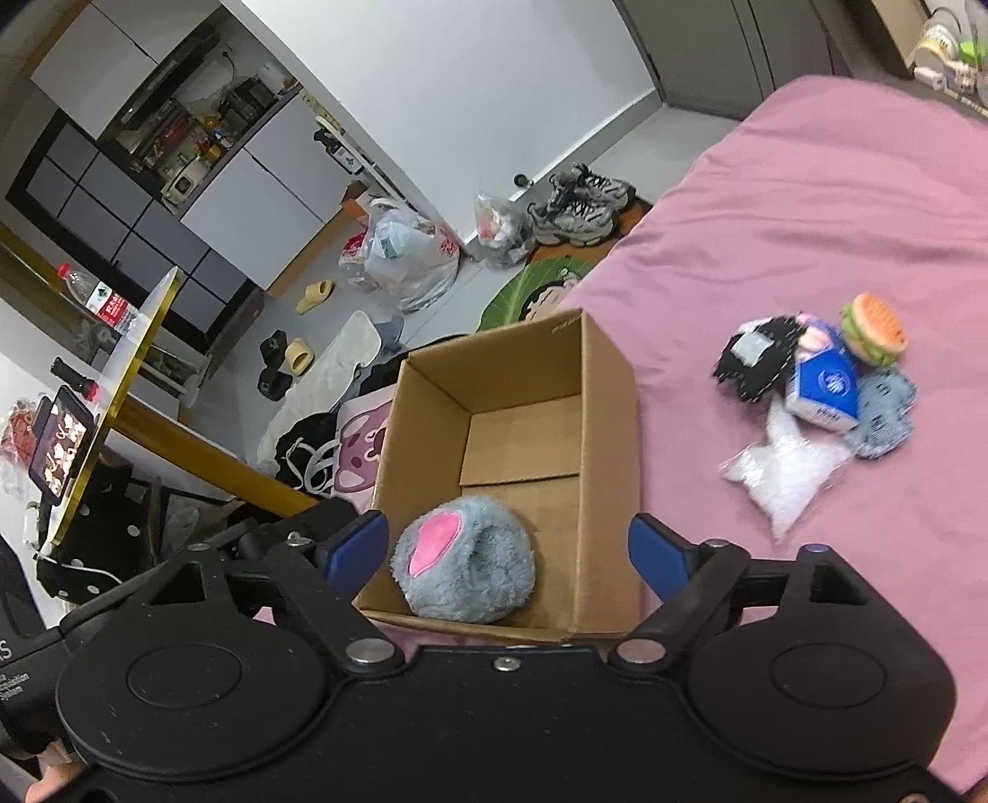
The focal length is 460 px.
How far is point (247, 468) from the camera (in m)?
0.838
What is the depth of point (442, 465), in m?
0.367
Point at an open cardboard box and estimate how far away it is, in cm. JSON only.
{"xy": [609, 396], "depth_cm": 27.7}
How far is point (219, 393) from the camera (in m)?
2.038
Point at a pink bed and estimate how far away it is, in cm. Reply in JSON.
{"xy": [803, 204], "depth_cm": 31.8}
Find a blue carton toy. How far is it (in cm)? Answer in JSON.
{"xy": [825, 386], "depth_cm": 23.1}
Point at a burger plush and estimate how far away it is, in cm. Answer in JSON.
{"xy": [874, 331], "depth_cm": 21.8}
